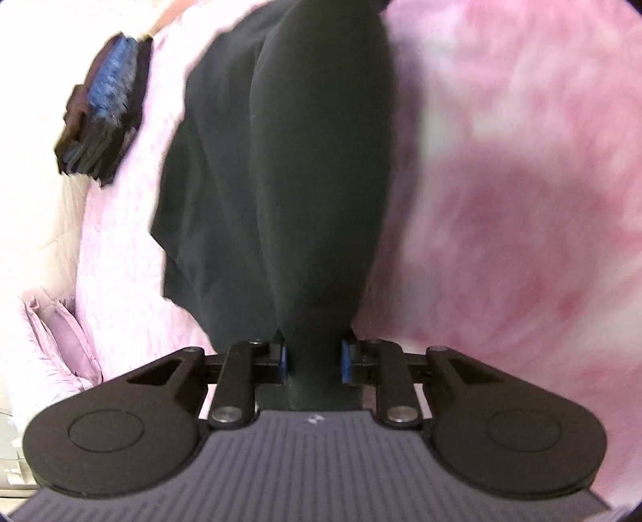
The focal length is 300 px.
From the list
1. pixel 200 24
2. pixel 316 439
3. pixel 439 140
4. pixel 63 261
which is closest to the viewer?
pixel 316 439

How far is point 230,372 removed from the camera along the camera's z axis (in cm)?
8.3

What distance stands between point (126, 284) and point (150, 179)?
0.17 metres

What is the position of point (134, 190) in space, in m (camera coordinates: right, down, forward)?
(-0.301, -0.123, 0.408)

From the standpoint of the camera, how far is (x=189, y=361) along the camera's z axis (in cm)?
8.6

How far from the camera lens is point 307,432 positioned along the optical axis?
0.06 metres

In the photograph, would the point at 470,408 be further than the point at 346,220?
No

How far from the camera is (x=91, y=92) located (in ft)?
1.32

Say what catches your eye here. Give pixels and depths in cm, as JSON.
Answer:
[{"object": "pink rose-patterned fleece bedspread", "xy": [522, 169], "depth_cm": 11.3}]

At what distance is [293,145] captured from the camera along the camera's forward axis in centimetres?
11.0

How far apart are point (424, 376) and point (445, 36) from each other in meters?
0.19

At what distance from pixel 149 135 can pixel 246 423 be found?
1.616ft

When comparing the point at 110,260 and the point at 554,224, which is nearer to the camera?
the point at 554,224

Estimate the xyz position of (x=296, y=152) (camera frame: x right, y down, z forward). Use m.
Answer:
(-0.009, -0.044, 0.110)

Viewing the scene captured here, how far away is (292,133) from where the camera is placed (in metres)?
0.11

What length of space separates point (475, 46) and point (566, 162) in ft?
0.27

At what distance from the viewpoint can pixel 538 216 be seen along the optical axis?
4.43 inches

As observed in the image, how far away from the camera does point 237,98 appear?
0.21m
